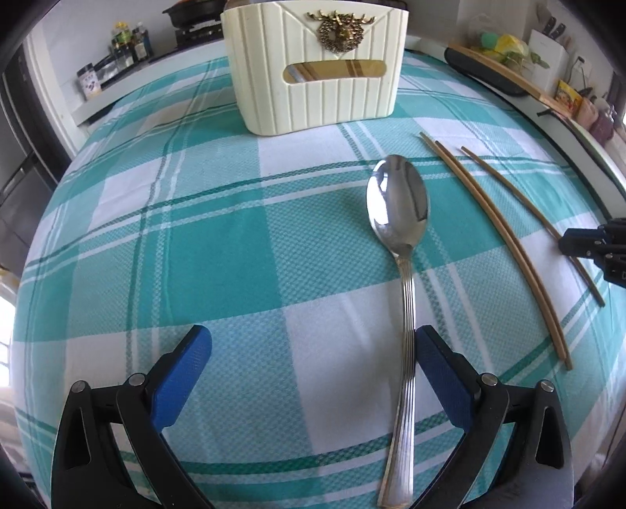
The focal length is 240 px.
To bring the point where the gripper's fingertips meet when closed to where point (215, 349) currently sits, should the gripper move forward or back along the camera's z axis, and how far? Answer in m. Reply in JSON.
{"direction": "back", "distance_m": 0.023}

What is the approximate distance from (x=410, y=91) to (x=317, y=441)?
394 millimetres

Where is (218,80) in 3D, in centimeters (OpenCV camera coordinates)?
(-16.0, -31.1, 31.2)

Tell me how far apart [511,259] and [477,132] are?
19.2cm

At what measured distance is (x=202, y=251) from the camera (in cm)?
13.6

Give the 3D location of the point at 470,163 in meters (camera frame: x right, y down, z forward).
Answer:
(0.152, -0.091, 0.180)

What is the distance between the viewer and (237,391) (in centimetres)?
9.7

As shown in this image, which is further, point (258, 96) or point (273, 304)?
point (258, 96)

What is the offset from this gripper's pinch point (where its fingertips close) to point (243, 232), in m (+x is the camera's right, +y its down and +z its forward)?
(-0.041, -0.051, 0.012)

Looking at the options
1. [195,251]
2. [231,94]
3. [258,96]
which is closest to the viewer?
[195,251]

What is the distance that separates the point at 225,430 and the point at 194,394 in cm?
2.4

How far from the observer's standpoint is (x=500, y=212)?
15.0 centimetres

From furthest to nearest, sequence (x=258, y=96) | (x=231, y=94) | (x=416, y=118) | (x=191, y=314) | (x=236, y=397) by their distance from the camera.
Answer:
(x=231, y=94) > (x=416, y=118) > (x=258, y=96) > (x=191, y=314) > (x=236, y=397)

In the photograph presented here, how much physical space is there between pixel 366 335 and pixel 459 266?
0.241ft

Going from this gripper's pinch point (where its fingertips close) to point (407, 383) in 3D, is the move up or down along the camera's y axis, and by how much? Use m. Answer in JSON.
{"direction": "down", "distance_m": 0.023}

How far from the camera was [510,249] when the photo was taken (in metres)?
0.130

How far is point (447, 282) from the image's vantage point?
121 mm

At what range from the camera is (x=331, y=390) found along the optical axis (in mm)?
97

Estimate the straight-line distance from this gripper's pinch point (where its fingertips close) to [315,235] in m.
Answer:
0.049

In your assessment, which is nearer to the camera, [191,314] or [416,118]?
[191,314]

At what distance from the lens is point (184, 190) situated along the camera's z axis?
6.48 inches

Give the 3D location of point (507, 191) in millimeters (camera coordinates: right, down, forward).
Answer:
(183, -63, 162)

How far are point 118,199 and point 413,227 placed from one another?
0.804 ft

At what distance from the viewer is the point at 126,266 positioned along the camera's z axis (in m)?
0.132

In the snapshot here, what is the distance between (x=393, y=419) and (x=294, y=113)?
22.5cm

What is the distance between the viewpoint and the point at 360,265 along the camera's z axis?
0.129m

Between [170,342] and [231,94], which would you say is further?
[231,94]
